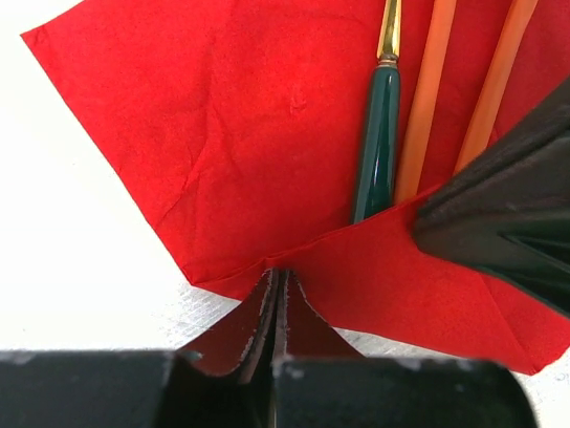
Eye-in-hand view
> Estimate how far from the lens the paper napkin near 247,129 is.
0.148 metres
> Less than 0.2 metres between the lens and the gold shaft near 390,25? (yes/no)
yes
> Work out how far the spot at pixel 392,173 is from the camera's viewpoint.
0.147 metres
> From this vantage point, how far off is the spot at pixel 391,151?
0.146 metres
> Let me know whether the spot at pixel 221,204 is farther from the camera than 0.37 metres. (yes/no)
no
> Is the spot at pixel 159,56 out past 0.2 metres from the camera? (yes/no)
no
